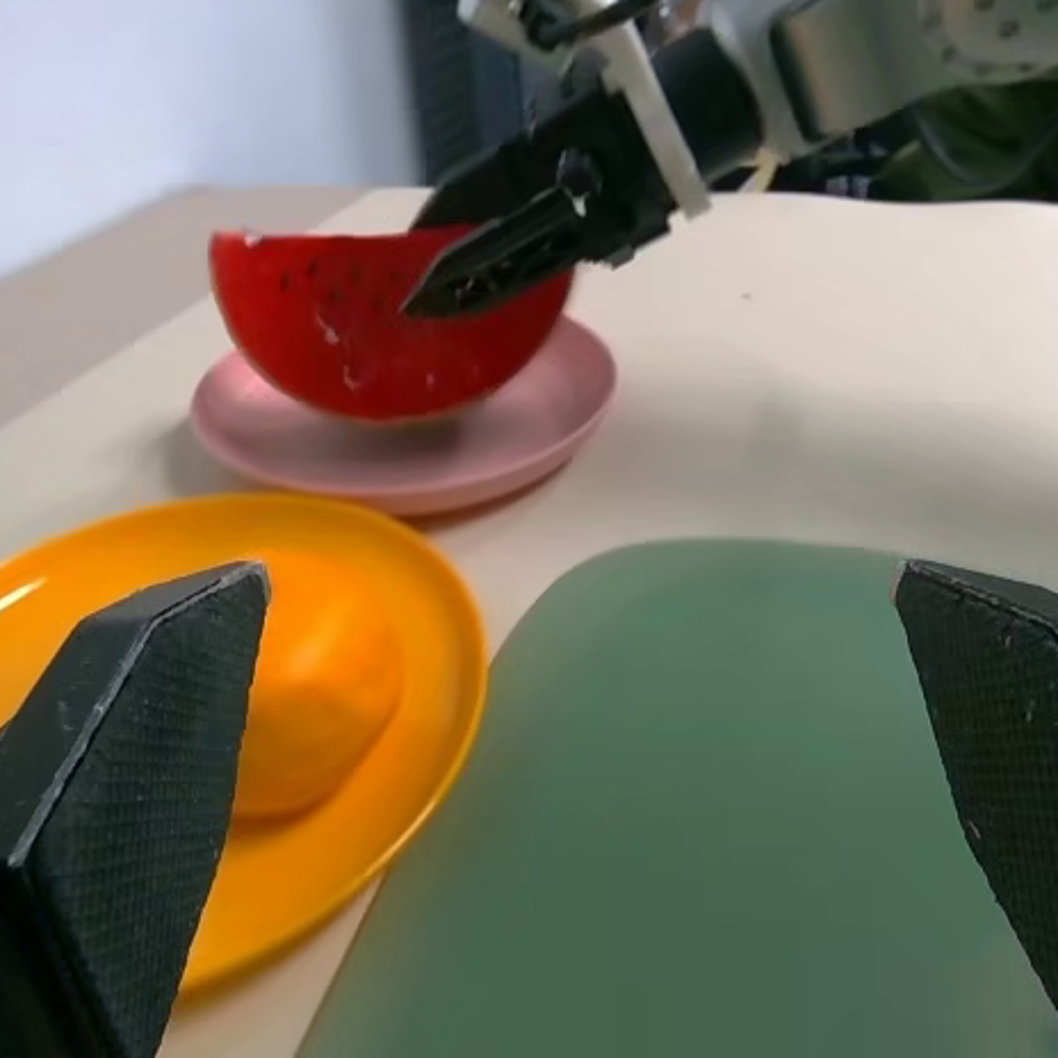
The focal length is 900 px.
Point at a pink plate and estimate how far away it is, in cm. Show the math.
Pixel: (436, 466)
Edge pixels: (203, 445), (605, 406)
Size in the image = √((605 − 203)² + (445 − 406)²) = 404 px
True size ≈ 17.1 cm
Depth = focal length × true size / size in the image = 900 × 17.1 / 404 = 38.1 cm
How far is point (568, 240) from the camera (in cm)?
32.0
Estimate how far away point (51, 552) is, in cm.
32.9
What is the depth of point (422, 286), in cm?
34.6
